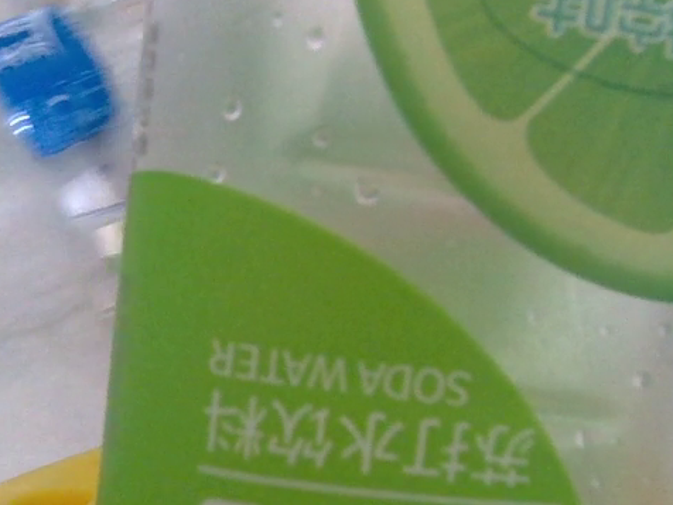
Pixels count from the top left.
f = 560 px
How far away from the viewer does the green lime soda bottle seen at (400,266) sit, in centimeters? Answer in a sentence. The green lime soda bottle seen at (400,266) is at a depth of 5.1 cm.
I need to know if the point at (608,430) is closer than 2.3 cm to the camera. No
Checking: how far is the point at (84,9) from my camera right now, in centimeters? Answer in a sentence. The estimated depth of the point at (84,9) from the camera is 27.7 cm.
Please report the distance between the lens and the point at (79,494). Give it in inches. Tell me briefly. The depth of the point at (79,494) is 2.7 in.
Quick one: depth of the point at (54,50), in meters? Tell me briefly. The point at (54,50) is at a depth of 0.256 m.
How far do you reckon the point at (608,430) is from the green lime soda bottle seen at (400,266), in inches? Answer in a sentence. The estimated distance from the green lime soda bottle seen at (400,266) to the point at (608,430) is 1.0 in.
